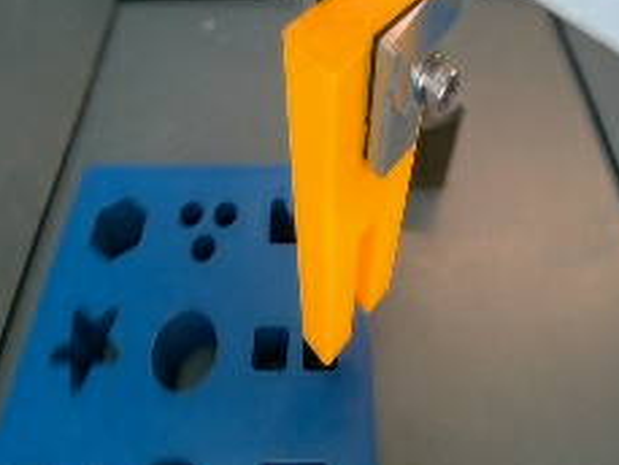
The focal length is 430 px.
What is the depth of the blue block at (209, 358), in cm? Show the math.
Physical size ≈ 22.6 cm
Edges: (22, 358), (368, 358)
Apparent size = 368 − 22 = 346 px
Depth = focal length × physical size / apparent size = 430 × 22.6 / 346 = 28.1 cm
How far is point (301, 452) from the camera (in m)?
0.249
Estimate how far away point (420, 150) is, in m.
0.366
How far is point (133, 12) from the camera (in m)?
0.522
